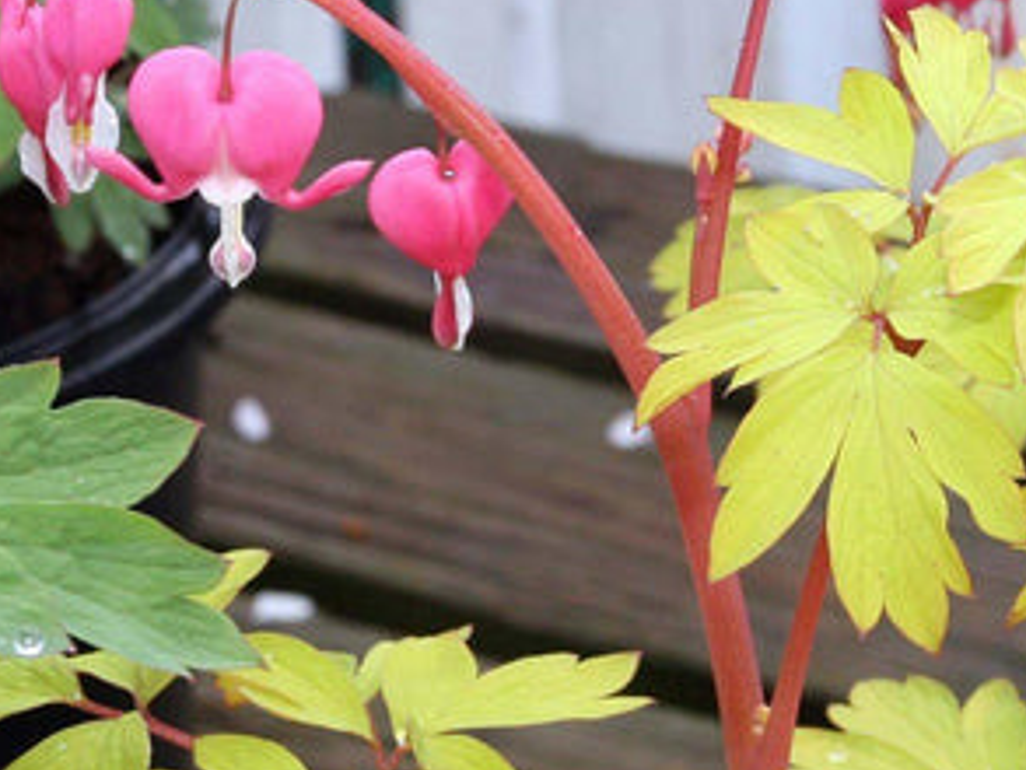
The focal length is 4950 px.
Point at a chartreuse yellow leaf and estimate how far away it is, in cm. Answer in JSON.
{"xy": [845, 418], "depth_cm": 61.5}
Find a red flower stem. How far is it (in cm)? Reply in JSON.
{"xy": [730, 131], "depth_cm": 63.9}
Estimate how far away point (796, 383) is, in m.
0.617
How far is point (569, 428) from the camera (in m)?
1.103
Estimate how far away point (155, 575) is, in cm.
58.9
